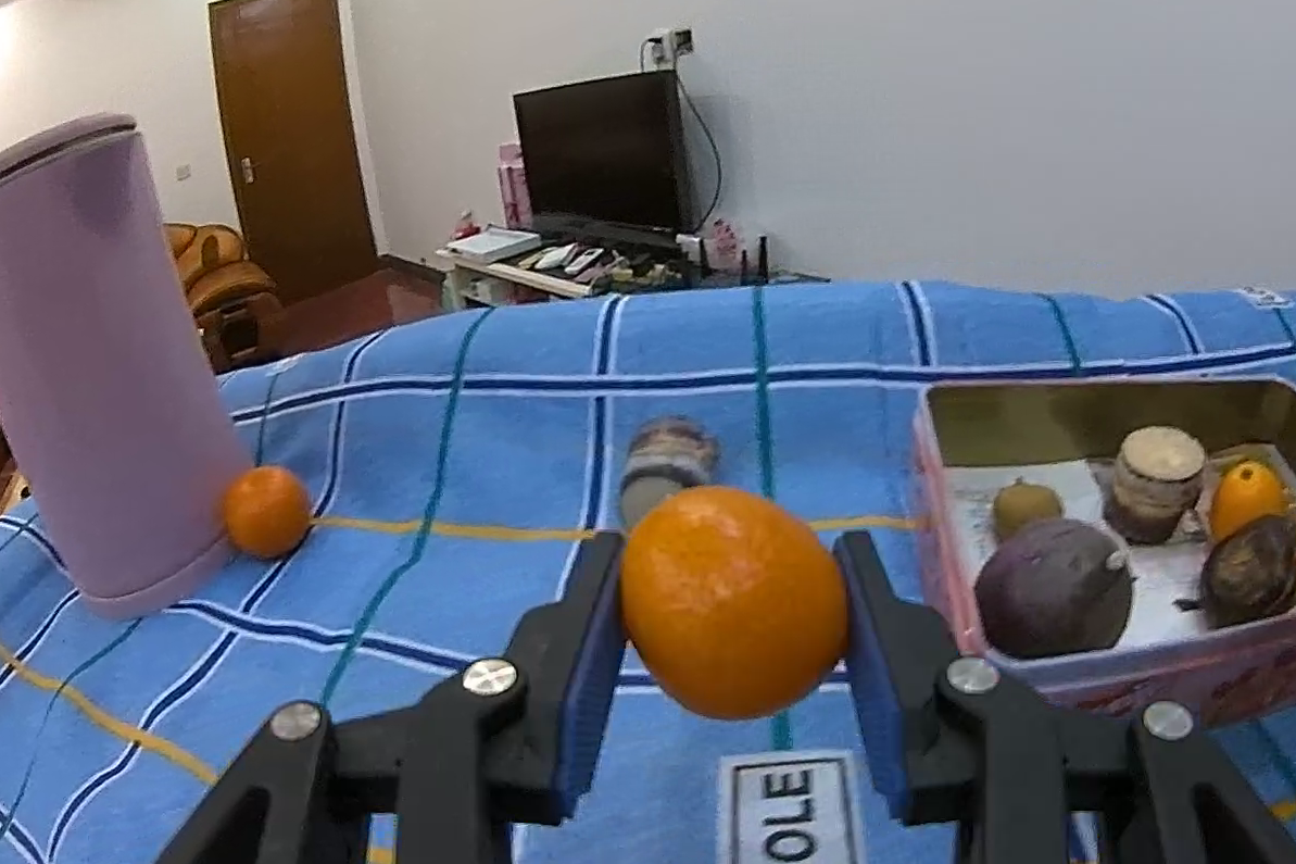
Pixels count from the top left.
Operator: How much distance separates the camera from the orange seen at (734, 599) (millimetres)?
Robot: Estimated at 92 mm.
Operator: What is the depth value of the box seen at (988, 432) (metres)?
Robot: Looks like 0.277 m.
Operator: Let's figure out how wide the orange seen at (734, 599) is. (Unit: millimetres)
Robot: Best guess: 33 mm.
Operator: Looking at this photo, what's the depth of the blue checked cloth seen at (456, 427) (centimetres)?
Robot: The camera is 31.0 cm from the blue checked cloth seen at (456, 427).
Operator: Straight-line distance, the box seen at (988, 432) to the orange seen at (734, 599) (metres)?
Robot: Somewhere around 0.217 m.
